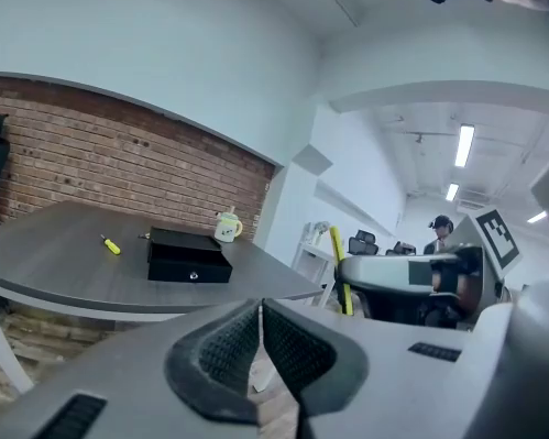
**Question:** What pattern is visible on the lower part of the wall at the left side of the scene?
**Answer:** It displays a pattern of rows of reddish-brown bricks.

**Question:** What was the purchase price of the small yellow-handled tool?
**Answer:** The purchase price cannot be determined from the photograph.

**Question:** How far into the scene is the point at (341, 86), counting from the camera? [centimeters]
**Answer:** 122.9 centimeters

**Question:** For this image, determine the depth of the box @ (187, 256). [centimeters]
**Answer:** 49.3 centimeters

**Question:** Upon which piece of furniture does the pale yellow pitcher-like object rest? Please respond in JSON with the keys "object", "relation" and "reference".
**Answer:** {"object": "pale yellow pitcher-like object", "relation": "on", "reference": "table"}

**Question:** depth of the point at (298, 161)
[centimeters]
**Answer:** 140.5 centimeters

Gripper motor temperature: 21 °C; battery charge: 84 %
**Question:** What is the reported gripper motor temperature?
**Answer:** 21 °C

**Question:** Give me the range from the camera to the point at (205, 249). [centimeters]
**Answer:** 52.5 centimeters

